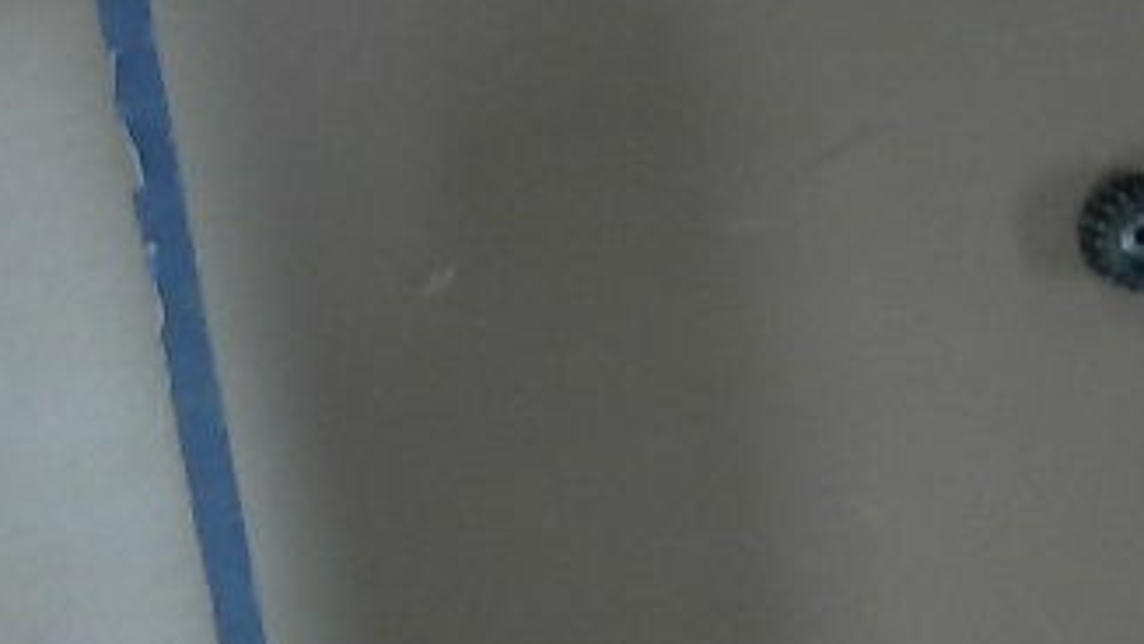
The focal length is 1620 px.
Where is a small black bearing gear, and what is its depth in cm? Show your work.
Location: (1138, 229)
Opposite edges: (1142, 173), (1142, 292)
Size in pixels = 292 - 173 = 119 px
True size ≈ 2.3 cm
Depth = focal length × true size / size in pixels = 1620 × 2.3 / 119 = 31.3 cm
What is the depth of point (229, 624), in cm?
33.7
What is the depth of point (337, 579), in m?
0.335
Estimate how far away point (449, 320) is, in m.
0.321
